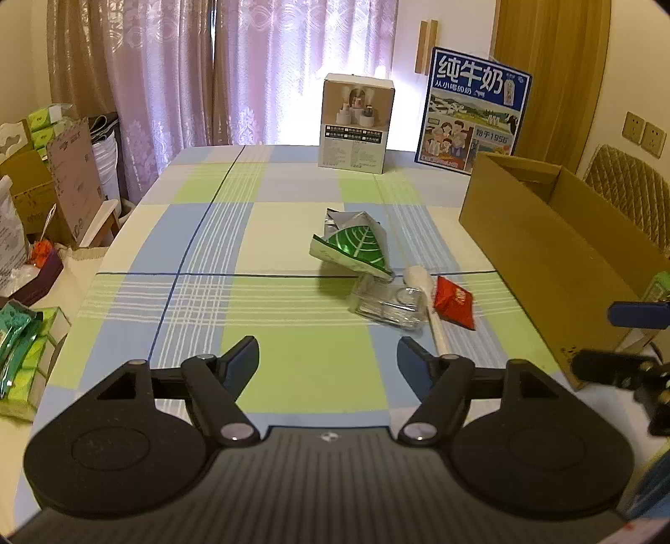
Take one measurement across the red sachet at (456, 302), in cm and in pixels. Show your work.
Physical size: about 4.1 cm
Opposite edges: (449, 322), (462, 287)
Size in the image = sqrt((462 - 449)^2 + (322 - 287)^2) = 37 px
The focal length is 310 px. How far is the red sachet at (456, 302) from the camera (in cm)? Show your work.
Distance = focal length * physical size / size in the image = 310 * 4.1 / 37 = 34.4 cm
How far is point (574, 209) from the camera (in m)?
0.42
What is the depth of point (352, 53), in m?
1.21
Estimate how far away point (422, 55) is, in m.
0.91
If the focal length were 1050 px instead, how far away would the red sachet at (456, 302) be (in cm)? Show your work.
Distance = focal length * physical size / size in the image = 1050 * 4.1 / 37 = 116.4 cm
